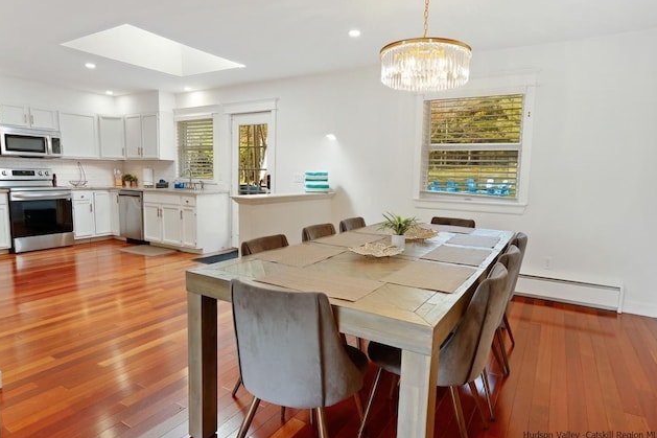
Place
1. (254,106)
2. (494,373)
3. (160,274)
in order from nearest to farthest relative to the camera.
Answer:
(494,373) < (160,274) < (254,106)

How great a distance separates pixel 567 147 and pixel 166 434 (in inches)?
157

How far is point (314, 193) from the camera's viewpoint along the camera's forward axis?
4.82m

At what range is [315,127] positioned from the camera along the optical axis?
16.9 ft

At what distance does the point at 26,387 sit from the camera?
2.19 metres

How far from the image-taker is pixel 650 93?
3376 mm

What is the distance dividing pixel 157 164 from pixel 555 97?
19.7 ft

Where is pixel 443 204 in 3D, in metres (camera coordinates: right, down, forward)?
(1.30, -0.17, 4.37)

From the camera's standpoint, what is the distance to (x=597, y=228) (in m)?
3.65

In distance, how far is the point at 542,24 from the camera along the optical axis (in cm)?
328

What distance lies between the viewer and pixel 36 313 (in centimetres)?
327

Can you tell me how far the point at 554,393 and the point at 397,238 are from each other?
1.26 metres

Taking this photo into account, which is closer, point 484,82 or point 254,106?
point 484,82

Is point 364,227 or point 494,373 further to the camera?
point 364,227

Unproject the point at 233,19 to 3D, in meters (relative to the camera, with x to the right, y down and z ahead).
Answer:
(-0.82, -1.71, 3.32)

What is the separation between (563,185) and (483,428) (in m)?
2.76

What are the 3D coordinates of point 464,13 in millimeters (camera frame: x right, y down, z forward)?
(1088, -1650, 3093)

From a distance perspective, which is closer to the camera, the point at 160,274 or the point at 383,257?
the point at 383,257

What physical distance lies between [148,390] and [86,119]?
19.2 feet

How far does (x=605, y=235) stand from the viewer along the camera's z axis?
3.63 metres

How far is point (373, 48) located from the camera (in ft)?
13.2

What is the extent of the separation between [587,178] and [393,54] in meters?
2.44

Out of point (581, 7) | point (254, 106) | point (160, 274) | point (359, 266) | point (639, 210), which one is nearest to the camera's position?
point (359, 266)
